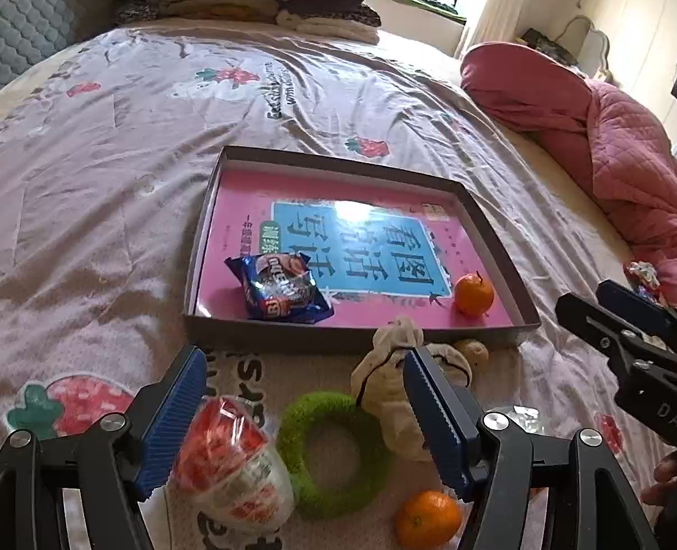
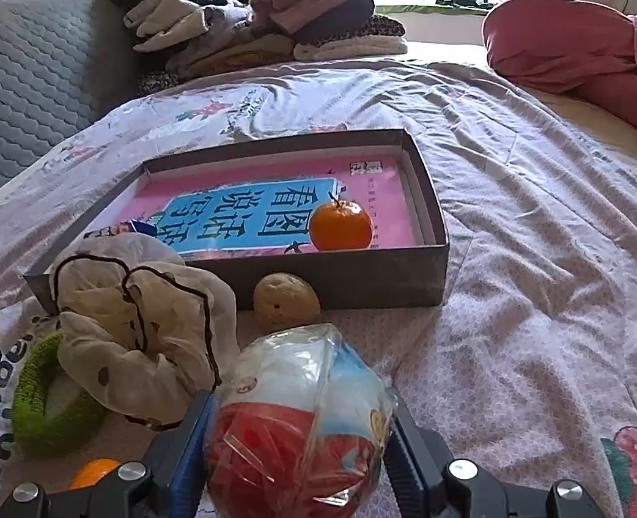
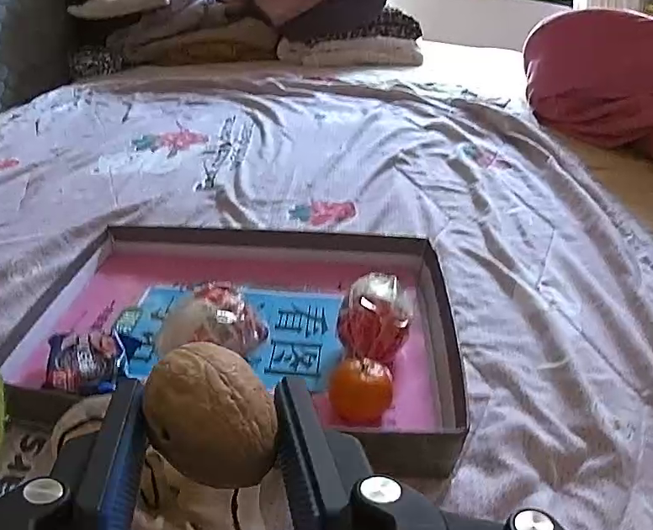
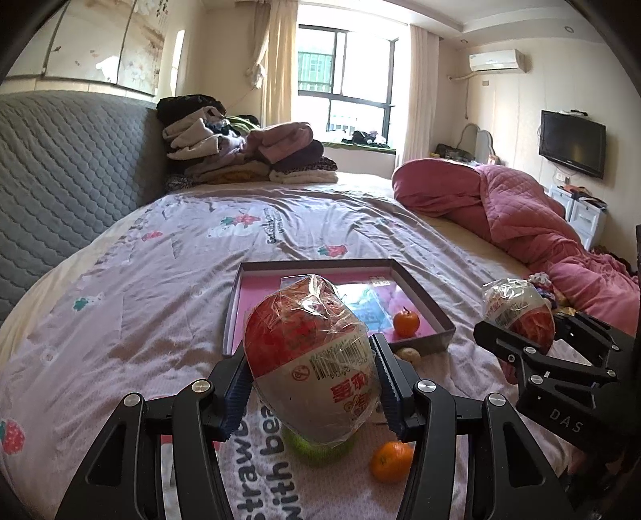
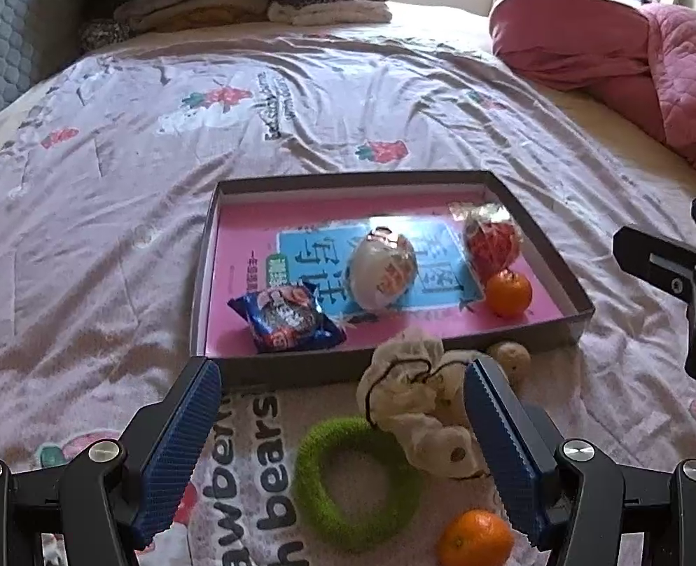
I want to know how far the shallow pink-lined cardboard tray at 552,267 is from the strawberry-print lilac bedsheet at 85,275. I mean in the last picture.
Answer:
42.2 cm.
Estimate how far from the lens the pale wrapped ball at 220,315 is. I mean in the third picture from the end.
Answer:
31.3 cm.
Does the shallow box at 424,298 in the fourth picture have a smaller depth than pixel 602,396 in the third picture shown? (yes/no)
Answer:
No.
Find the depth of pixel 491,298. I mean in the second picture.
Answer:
19.1 cm.
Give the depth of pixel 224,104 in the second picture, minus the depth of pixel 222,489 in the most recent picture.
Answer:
43.7 cm.
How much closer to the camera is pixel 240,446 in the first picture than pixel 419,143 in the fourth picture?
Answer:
247.8 cm.
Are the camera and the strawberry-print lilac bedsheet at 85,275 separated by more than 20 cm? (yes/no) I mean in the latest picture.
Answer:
Yes.
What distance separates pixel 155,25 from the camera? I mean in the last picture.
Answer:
104.6 cm.
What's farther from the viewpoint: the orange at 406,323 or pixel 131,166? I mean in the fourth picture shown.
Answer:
Pixel 131,166.
